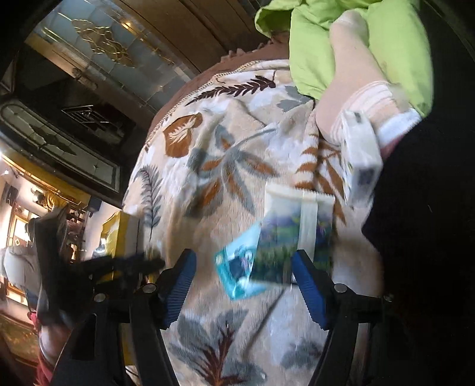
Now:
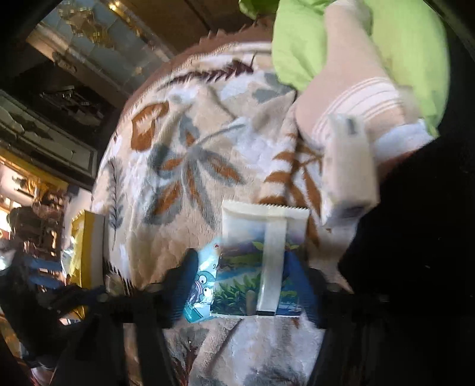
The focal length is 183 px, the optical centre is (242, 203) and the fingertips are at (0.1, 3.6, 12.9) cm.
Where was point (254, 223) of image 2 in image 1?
[292, 202]
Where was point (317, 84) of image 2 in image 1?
[330, 91]
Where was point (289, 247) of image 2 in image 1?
[320, 224]
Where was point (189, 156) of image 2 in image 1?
[227, 158]
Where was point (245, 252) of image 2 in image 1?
[285, 225]
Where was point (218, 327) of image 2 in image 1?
[260, 302]
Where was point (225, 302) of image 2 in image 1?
[264, 270]
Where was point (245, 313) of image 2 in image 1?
[282, 281]
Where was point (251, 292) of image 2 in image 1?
[288, 261]
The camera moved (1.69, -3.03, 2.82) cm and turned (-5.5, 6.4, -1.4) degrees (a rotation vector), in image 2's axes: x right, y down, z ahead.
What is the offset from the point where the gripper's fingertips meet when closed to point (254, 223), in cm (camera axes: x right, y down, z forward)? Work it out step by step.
Match in image 1: (292, 202)
Lens distortion: small
With the camera's turn undone = (292, 202) rotated by (5.5, -6.4, 1.4) degrees = (271, 186)
Shift in y = 186 − 223 = -37 px
Pixels from centre = 186 − 203 = -17 px
Depth = (focal length × move down − pixels from centre × move ahead) ÷ shift = (183 × (-3.03) − (-17) × 2.82) ÷ (-37) = (-554.49 − (-47.94)) ÷ (-37) = -506.55 ÷ (-37) = 13.7 cm
Right of the camera = (x − centre x) × depth ÷ focal length = (254 − 242) × 13.7 ÷ 183 = 0.9 cm
Down from the camera = (y − centre y) × depth ÷ focal length = (223 − 203) × 13.7 ÷ 183 = 1.5 cm
From the fingertips = (right, down, depth) − fingertips = (0.9, 1.5, 13.7) − (0.1, 3.6, 12.9) = (0.8, -2.1, 0.8) cm
Between the fingers? no
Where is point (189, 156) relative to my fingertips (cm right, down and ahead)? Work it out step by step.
Match in image 1: (227, 158)
Lens distortion: small
With the camera's turn undone = (227, 158) rotated by (5.5, -6.4, 1.4) degrees = (207, 137)
Shift in y = 137 − 156 = -19 px
Pixels from centre = 137 − 203 = -66 px
Depth = (focal length × move down − pixels from centre × move ahead) ÷ shift = (183 × (-3.03) − (-66) × 2.82) ÷ (-19) = (-554.49 − (-186.12)) ÷ (-19) = -368.37 ÷ (-19) = 19.4 cm
Right of the camera ≈ -5.9 cm
Down from the camera ≈ -5.2 cm
From the fingertips = (right, down, depth) − fingertips = (-5.9, -5.2, 19.4) − (0.1, 3.6, 12.9) = (-6.0, -8.8, 6.5) cm
Between the fingers? no
